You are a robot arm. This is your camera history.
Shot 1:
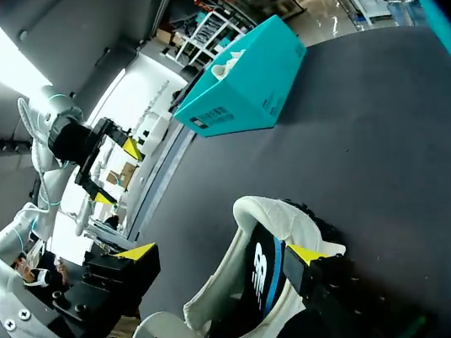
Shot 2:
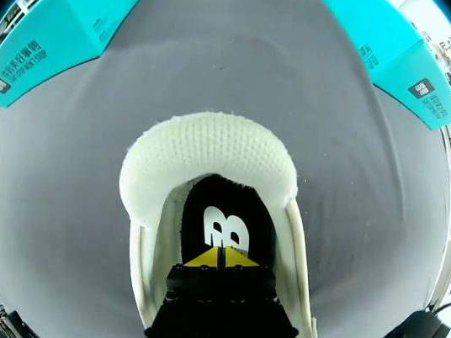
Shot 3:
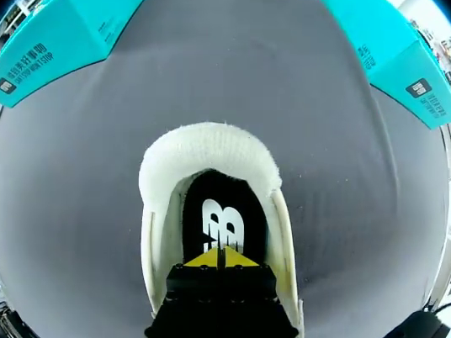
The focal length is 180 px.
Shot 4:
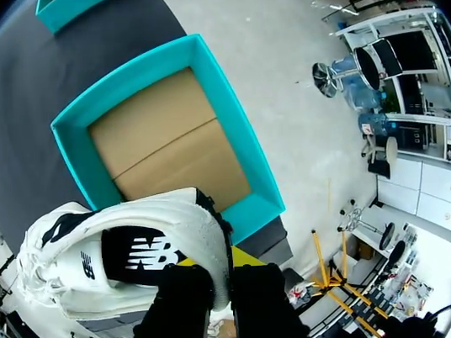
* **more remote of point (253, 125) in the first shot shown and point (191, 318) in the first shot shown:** point (253, 125) in the first shot shown
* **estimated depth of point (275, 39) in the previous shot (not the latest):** 189 mm
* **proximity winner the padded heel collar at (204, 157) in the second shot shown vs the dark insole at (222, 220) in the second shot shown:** the padded heel collar
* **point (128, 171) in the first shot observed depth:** 3908 mm
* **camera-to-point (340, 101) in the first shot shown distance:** 230 mm
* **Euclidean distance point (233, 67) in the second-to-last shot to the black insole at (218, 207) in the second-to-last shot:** 153 mm
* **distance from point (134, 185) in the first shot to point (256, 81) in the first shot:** 1973 mm
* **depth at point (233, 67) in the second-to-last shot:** 176 mm
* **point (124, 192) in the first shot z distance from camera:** 3876 mm
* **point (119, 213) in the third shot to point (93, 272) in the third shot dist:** 89 mm
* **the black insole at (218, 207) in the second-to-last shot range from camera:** 115 mm
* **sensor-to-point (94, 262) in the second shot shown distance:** 121 mm
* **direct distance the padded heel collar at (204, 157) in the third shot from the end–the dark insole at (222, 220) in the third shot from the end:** 71 mm
